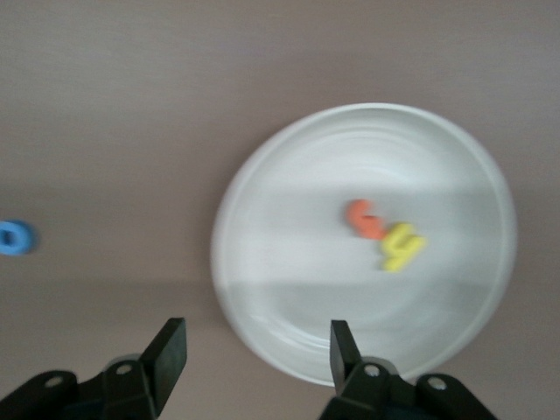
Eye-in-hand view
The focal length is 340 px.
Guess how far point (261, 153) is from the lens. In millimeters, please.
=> 207 mm
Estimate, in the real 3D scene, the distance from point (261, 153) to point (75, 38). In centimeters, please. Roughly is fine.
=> 14 cm
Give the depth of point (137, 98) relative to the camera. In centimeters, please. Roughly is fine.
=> 22 cm
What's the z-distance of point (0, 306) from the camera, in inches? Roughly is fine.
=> 10 in
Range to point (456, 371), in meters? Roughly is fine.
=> 0.28 m
